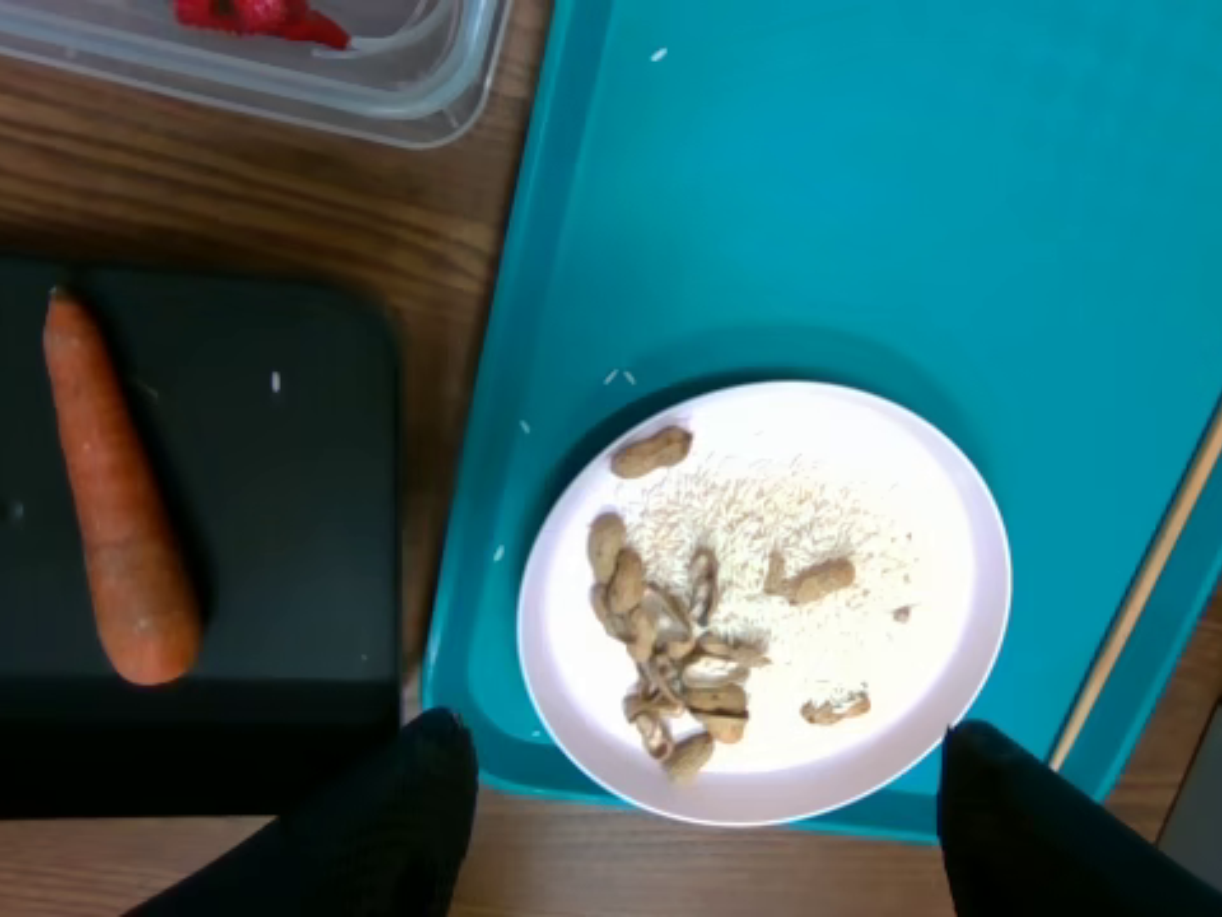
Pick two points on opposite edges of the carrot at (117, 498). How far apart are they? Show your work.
True size ~ 12.7 cm
Endpoints: (67, 296), (163, 681)
Size in pixels = sqrt((163 - 67)**2 + (681 - 296)**2) = 397 px
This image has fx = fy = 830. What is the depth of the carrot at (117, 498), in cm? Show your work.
Depth = focal length * true size / size in pixels = 830 * 12.7 / 397 = 26.6 cm
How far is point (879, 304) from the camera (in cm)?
29.5
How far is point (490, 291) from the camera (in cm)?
27.7
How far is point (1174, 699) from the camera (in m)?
0.379
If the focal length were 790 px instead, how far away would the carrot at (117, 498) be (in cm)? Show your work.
Depth = focal length * true size / size in pixels = 790 * 12.7 / 397 = 25.3 cm
